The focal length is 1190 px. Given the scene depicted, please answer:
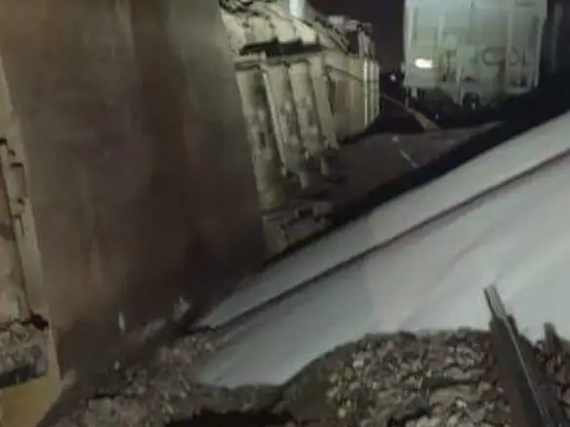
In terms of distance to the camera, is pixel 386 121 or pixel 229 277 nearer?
pixel 229 277

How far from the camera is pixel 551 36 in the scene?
21.5 m

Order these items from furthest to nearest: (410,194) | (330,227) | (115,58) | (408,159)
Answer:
(408,159) > (330,227) > (410,194) > (115,58)

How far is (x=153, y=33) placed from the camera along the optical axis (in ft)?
24.8

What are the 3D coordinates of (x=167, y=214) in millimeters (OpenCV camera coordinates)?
(-674, -3, 7328)

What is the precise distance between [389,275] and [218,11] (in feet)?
10.6

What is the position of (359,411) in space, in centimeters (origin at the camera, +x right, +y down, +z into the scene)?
(36, 94, 578)

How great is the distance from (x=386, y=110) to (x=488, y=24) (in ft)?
21.7

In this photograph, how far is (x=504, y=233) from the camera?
7002mm

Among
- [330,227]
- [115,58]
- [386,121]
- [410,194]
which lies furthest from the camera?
[386,121]

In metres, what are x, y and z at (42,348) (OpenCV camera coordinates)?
(-0.96, 0.54, 5.21)

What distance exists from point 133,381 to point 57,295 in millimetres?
1076

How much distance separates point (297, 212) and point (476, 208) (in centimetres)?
448

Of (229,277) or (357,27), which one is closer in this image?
(229,277)

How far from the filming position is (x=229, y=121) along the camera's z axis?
9.22m

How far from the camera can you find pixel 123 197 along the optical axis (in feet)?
21.4

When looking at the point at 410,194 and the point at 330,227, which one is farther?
the point at 330,227

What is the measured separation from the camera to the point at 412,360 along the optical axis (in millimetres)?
6389

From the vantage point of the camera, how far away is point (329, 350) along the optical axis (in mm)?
6845

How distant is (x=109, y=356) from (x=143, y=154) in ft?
4.23

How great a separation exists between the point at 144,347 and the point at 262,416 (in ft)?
3.40

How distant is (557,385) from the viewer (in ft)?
19.2

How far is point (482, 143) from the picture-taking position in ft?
52.4
